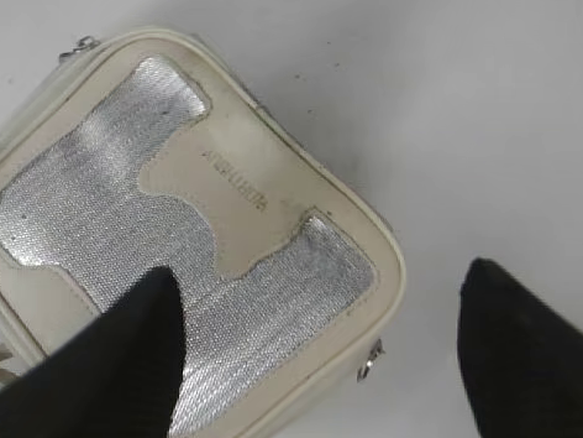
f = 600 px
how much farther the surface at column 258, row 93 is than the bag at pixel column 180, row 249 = 6.3 inches
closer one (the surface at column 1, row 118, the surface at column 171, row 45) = The surface at column 171, row 45
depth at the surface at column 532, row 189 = 15.0 inches
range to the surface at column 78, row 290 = 10.2 inches
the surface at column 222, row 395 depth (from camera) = 8.9 inches
